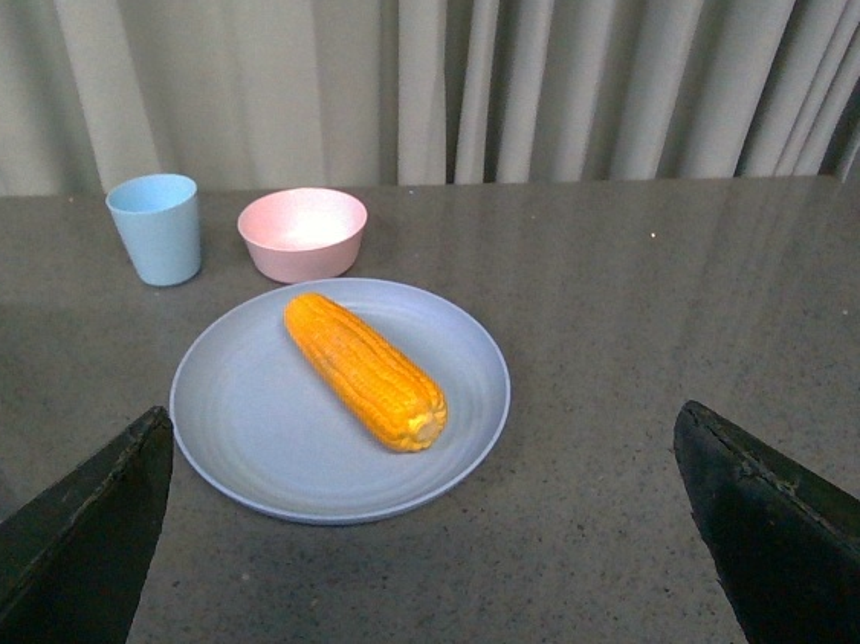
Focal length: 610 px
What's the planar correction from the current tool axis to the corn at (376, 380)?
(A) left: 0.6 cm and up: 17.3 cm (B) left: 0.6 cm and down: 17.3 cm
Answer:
B
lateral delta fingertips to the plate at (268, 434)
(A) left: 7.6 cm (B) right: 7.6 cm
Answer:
A
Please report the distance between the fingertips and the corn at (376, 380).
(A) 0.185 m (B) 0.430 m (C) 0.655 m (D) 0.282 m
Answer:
D
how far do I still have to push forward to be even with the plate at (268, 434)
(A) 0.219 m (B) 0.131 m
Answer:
A
